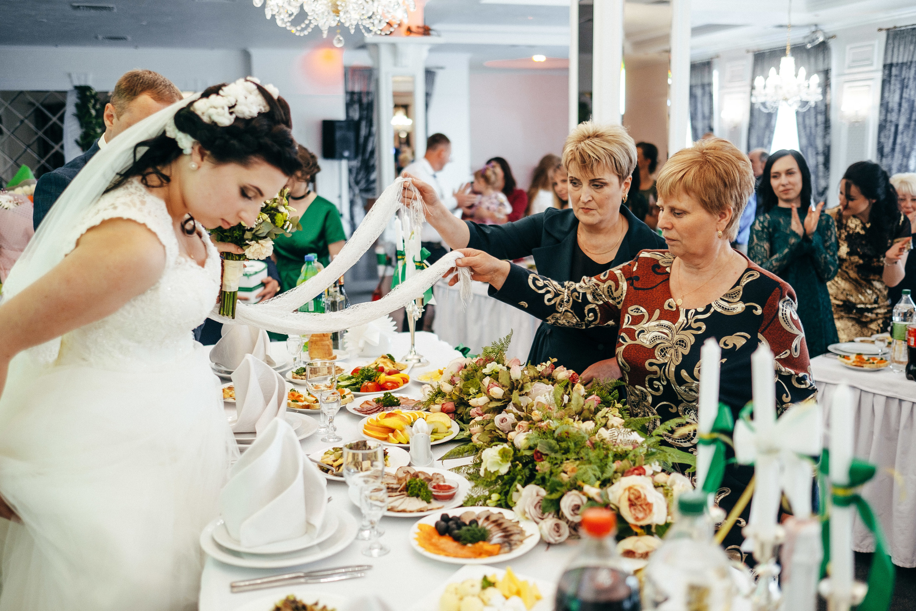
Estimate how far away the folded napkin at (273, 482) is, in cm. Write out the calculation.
Edges: (274, 418), (274, 542)
Real size ≈ 22.4 cm
Apparent size = 542 − 418 = 124 px
Focal length ≈ 890 px
Depth = focal length × real size / apparent size = 890 × 22.4 / 124 = 160.8 cm
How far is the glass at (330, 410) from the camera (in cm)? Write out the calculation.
Edges: (329, 390), (332, 442)
Real size ≈ 13.2 cm
Apparent size = √((332 − 329)² + (442 − 390)²) = 52 px
Depth = focal length × real size / apparent size = 890 × 13.2 / 52 = 225.9 cm
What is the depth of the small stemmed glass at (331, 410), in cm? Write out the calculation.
Edges: (330, 390), (331, 442)
Real size ≈ 13.1 cm
Apparent size = √((331 − 330)² + (442 − 390)²) = 52 px
Depth = focal length × real size / apparent size = 890 × 13.1 / 52 = 224.2 cm
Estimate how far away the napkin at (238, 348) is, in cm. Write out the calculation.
Edges: (211, 361), (274, 361)
Real size ≈ 21.1 cm
Apparent size = 274 − 211 = 63 px
Depth = focal length × real size / apparent size = 890 × 21.1 / 63 = 298.1 cm
